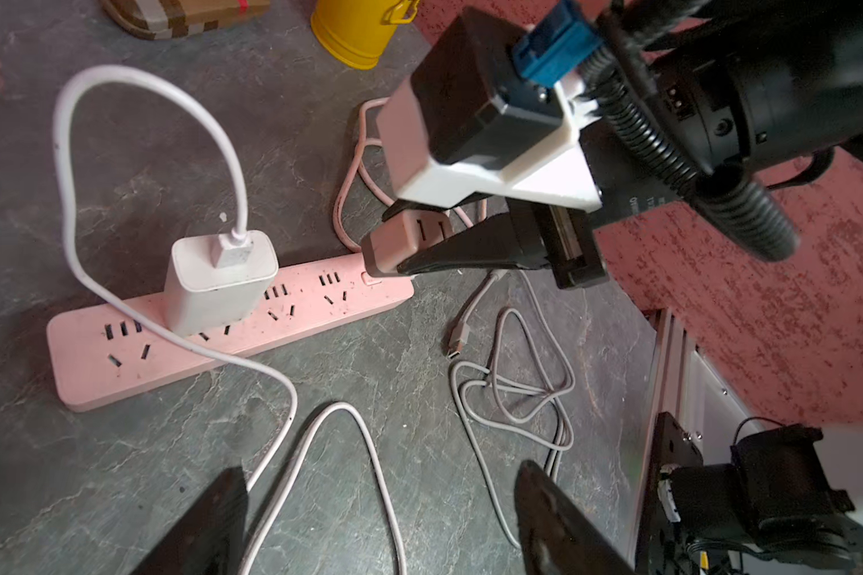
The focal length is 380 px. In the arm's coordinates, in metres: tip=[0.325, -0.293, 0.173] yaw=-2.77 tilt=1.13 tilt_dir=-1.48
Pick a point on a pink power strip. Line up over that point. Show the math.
Pink power strip: pixel (112, 361)
Going straight down, the gripper lands at: (233, 512)
Gap right in the picture ≈ -0.076 m
Gap up in the picture ≈ 0.058 m
Picture right, in the arm's axes = (cos(yaw), sin(yaw)) = (cos(-2.77), sin(-2.77)) = (-0.932, -0.363)
Picture up, in the arm's axes = (-sin(yaw), cos(yaw)) = (0.363, -0.932)
Move = gap right * picture right + gap up * picture up = -0.076 * (-0.932, -0.363) + 0.058 * (0.363, -0.932) = (0.092, -0.026) m
New position = tip + move = (0.325, -0.293) + (0.092, -0.026) = (0.417, -0.319) m
Length of the move = sqrt(0.092^2 + (-0.026)^2) = 0.096 m
Lined up before moving (within 0.02 m)? 0.096 >= 0.02, so no
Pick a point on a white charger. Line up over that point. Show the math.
White charger: pixel (222, 273)
Going straight down, the gripper lands at: (233, 512)
Gap right in the picture ≈ -0.041 m
Gap up in the picture ≈ 0.084 m
Picture right, in the arm's axes = (cos(yaw), sin(yaw)) = (cos(-2.77), sin(-2.77)) = (-0.932, -0.363)
Picture up, in the arm's axes = (-sin(yaw), cos(yaw)) = (0.363, -0.932)
Move = gap right * picture right + gap up * picture up = -0.041 * (-0.932, -0.363) + 0.084 * (0.363, -0.932) = (0.069, -0.063) m
New position = tip + move = (0.325, -0.293) + (0.069, -0.063) = (0.394, -0.356) m
Length of the move = sqrt(0.069^2 + (-0.063)^2) = 0.093 m
Lined up before moving (within 0.02 m)? 0.093 >= 0.02, so no
